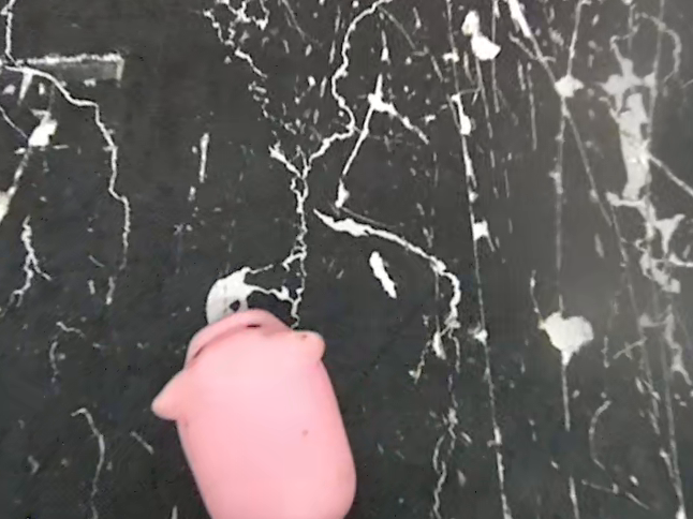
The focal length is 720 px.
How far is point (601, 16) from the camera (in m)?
0.190
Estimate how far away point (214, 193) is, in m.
0.171
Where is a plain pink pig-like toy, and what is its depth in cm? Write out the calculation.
Location: (276, 490)
Edges: (195, 479), (336, 405)
Apparent span = √((336 - 195)² + (479 - 405)²) = 159 px
Real span ≈ 2.8 cm
Depth = focal length × real span / apparent span = 720 × 2.8 / 159 = 12.7 cm
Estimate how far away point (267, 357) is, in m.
0.125
